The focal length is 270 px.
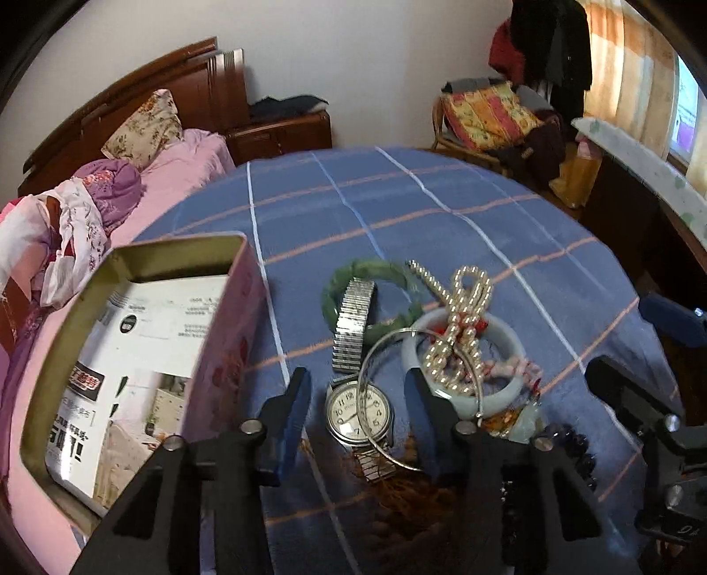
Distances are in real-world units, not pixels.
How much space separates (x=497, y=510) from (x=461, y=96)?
4.790 feet

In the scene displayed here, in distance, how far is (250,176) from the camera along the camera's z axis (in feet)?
0.978

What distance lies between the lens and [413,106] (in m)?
1.481

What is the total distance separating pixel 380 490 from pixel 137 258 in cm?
24.3

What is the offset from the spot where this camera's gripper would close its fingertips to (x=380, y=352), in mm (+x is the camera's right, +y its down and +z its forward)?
(14, -7, 27)

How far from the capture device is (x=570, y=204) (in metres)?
1.419

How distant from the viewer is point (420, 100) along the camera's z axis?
1.442 metres

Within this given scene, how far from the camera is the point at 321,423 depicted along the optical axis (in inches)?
5.18

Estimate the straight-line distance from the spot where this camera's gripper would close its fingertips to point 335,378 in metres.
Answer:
0.020

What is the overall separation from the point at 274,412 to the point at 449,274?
0.158 metres

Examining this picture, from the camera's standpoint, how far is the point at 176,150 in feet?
2.900

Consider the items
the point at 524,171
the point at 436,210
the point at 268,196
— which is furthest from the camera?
the point at 524,171

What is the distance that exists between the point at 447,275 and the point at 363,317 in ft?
0.275

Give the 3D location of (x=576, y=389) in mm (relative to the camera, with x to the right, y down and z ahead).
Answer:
(146, 56, 130)

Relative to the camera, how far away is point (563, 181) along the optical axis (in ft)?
4.505

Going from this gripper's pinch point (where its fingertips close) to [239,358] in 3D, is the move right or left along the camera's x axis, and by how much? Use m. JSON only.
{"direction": "left", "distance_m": 0.066}

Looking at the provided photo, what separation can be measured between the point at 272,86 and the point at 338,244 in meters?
1.654

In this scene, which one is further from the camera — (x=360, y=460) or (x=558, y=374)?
(x=558, y=374)

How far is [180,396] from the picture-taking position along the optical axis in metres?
0.133

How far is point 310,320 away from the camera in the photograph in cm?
17.3

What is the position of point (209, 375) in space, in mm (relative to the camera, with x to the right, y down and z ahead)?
(-67, 32, 108)

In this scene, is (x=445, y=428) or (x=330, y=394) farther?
(x=330, y=394)

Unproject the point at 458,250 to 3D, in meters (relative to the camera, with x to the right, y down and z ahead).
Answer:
(0.083, -0.045, 0.208)

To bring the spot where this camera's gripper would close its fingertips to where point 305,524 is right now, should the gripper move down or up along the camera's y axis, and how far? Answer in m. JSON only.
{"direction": "down", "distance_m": 0.069}

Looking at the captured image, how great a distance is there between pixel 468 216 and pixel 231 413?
0.250m

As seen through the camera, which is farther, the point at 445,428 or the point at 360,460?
the point at 360,460

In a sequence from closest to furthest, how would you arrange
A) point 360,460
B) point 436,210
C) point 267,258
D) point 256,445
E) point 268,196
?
point 256,445, point 360,460, point 267,258, point 436,210, point 268,196
